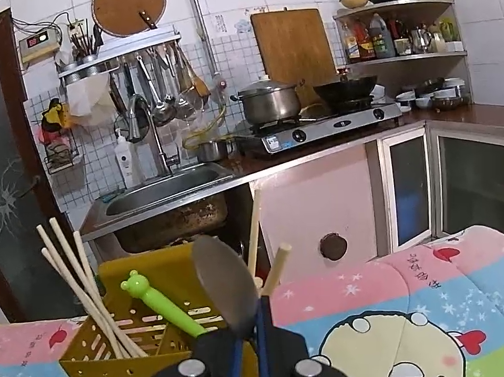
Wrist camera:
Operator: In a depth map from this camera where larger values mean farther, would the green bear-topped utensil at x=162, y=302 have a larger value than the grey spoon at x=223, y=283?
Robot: yes
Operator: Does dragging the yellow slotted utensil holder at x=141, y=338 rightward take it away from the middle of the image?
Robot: no
